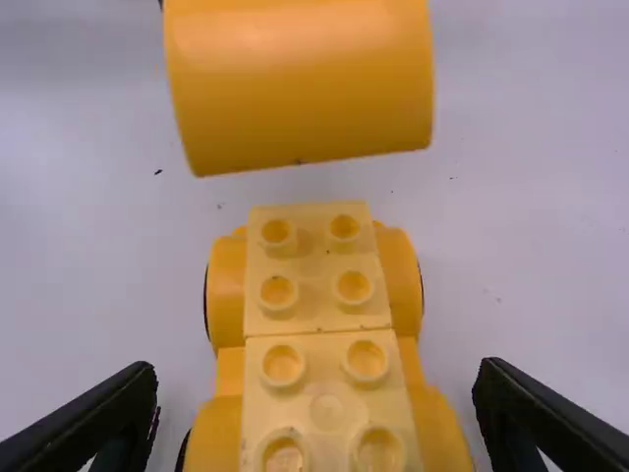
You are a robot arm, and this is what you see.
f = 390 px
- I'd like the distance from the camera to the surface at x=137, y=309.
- 129 mm or so.
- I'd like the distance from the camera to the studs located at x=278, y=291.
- 87 mm or so.
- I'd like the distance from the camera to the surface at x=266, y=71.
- 48 mm or so.
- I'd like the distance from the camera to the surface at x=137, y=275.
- 137 mm or so.
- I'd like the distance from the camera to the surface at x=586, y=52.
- 240 mm or so.
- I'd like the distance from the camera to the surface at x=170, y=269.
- 139 mm or so.
